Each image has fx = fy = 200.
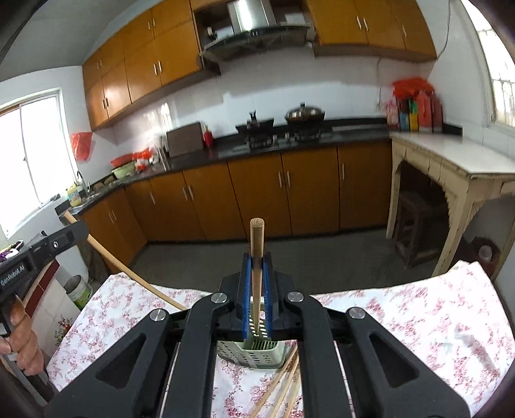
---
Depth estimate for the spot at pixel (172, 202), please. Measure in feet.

about 5.3 ft

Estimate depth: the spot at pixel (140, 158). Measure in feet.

about 6.4 ft

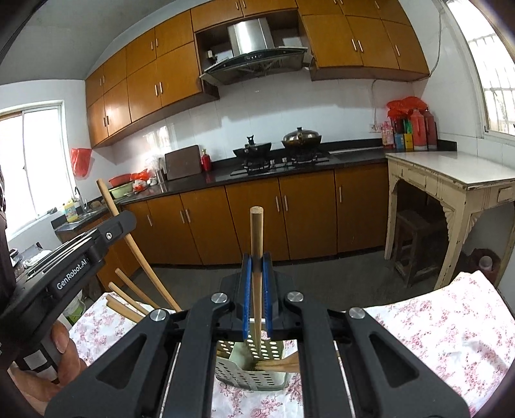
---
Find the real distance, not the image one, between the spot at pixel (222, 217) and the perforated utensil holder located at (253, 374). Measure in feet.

about 4.3 ft

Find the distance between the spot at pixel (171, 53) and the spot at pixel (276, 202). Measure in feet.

about 5.4 ft

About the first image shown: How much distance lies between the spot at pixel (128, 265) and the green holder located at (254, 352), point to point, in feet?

about 6.3 ft

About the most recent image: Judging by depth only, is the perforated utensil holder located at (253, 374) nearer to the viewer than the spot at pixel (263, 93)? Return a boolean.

true

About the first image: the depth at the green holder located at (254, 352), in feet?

about 0.8 ft

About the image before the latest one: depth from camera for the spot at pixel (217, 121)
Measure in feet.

about 5.9 ft

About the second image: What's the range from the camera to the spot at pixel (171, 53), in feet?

about 4.0 ft

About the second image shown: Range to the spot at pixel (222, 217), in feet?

about 4.9 ft

